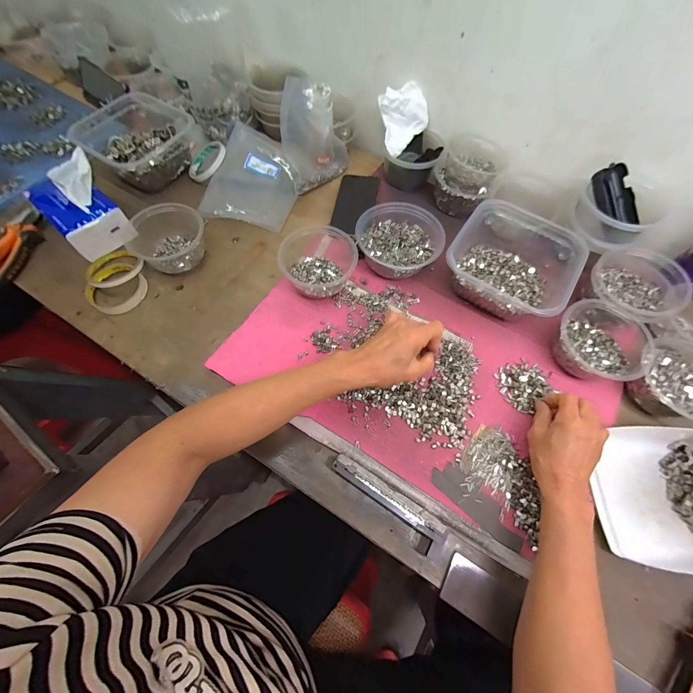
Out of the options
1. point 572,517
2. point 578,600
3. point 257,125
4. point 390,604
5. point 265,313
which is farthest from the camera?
point 390,604

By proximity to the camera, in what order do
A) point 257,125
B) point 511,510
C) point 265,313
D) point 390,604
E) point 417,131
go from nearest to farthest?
point 511,510 < point 265,313 < point 417,131 < point 257,125 < point 390,604

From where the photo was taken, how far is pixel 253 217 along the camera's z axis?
57.0cm

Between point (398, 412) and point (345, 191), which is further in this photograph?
point (345, 191)

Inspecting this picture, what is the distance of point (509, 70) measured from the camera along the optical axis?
47.3 centimetres

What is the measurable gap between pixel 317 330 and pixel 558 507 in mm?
359

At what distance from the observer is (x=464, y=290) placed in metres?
0.48

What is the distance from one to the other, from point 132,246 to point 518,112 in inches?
25.92

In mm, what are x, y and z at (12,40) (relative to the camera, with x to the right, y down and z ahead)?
(-792, -726, 751)

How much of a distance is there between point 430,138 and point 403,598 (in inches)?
45.51

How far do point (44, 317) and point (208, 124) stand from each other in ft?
2.20

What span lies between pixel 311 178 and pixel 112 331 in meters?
0.43

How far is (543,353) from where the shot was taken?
474mm

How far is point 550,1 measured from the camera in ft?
1.33

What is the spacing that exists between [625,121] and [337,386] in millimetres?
555

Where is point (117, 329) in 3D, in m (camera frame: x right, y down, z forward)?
(-0.349, -0.025, 0.481)

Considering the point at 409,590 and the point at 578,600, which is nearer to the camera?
the point at 578,600

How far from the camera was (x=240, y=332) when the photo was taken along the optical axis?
0.47 m

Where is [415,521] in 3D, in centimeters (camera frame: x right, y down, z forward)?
(7.9, 20.0, 36.1)

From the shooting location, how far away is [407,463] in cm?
40.3

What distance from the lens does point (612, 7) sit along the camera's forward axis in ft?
1.27

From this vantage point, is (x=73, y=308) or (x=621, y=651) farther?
(x=73, y=308)

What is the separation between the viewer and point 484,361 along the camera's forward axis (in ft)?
1.52
